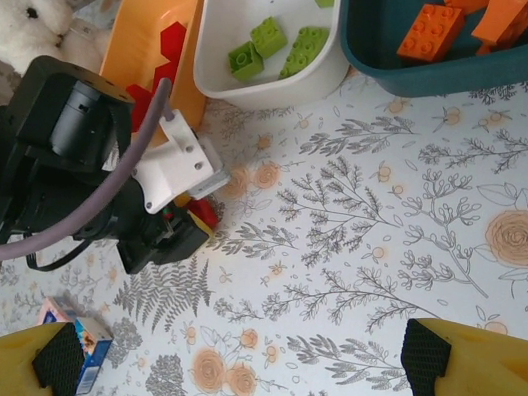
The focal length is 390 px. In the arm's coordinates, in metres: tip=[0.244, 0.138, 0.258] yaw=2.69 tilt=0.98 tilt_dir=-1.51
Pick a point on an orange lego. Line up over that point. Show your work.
Orange lego: at (438, 24)
Where the gripper would land: (440, 337)
Offset right in the picture ≈ 0.049 m
Offset up in the picture ≈ 0.239 m
Picture right, in the arm's axes = (cos(yaw), sin(yaw)) = (cos(2.69), sin(2.69)) = (-0.900, 0.436)
Picture up, in the arm's axes = (-sin(yaw), cos(yaw)) = (-0.436, -0.900)
Move = offset right * picture right + offset up * picture up = 0.049 * (-0.900, 0.436) + 0.239 * (-0.436, -0.900) = (-0.148, -0.194) m
Target = tip + move = (0.244, 0.138) + (-0.148, -0.194) = (0.096, -0.056) m
Length of the move = sqrt((-0.148)^2 + (-0.194)^2) = 0.244 m
Already lined up (within 0.02 m)? 0.244 >= 0.02, so no
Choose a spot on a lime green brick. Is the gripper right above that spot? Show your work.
Lime green brick: at (245, 60)
Where the gripper would land: (440, 337)
Offset right in the picture ≈ -0.140 m
Offset up in the picture ≈ 0.292 m
Picture right, in the arm's axes = (cos(yaw), sin(yaw)) = (cos(2.69), sin(2.69)) = (-0.900, 0.436)
Picture up, in the arm's axes = (-sin(yaw), cos(yaw)) = (-0.436, -0.900)
Move = offset right * picture right + offset up * picture up = -0.140 * (-0.900, 0.436) + 0.292 * (-0.436, -0.900) = (-0.001, -0.324) m
Target = tip + move = (0.244, 0.138) + (-0.001, -0.324) = (0.243, -0.186) m
Length of the move = sqrt((-0.001)^2 + (-0.324)^2) = 0.324 m
Lined up (within 0.02 m)? 0.324 >= 0.02, so no
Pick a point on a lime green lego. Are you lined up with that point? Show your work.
Lime green lego: at (269, 39)
Where the gripper would land: (440, 337)
Offset right in the picture ≈ -0.109 m
Offset up in the picture ≈ 0.307 m
Picture right, in the arm's axes = (cos(yaw), sin(yaw)) = (cos(2.69), sin(2.69)) = (-0.900, 0.436)
Picture up, in the arm's axes = (-sin(yaw), cos(yaw)) = (-0.436, -0.900)
Move = offset right * picture right + offset up * picture up = -0.109 * (-0.900, 0.436) + 0.307 * (-0.436, -0.900) = (-0.036, -0.324) m
Target = tip + move = (0.244, 0.138) + (-0.036, -0.324) = (0.208, -0.186) m
Length of the move = sqrt((-0.036)^2 + (-0.324)^2) = 0.326 m
Lined up (within 0.02 m)? 0.326 >= 0.02, so no
